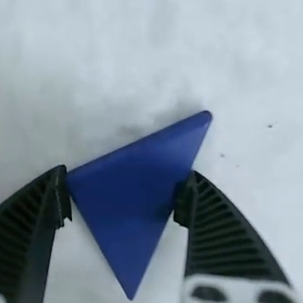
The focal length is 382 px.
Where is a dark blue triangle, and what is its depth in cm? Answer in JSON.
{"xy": [135, 198], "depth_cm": 11.3}
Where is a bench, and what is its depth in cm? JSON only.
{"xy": [82, 20], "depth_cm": 10.4}
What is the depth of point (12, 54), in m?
0.109
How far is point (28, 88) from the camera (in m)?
0.111
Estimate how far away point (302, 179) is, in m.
0.112
